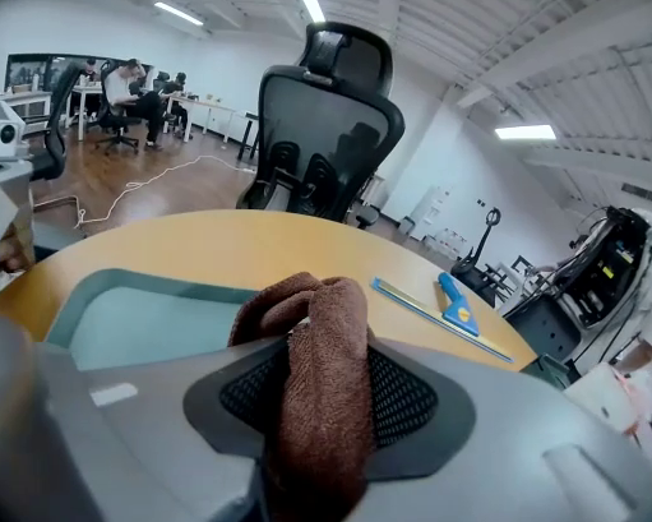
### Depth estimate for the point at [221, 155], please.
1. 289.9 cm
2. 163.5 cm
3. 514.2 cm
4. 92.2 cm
1. 289.9 cm

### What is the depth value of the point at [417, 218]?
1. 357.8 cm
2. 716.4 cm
1. 357.8 cm

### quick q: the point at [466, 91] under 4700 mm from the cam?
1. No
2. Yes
2. Yes

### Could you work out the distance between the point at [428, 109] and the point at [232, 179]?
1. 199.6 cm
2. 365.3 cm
2. 365.3 cm

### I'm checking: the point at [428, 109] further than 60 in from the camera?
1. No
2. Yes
2. Yes

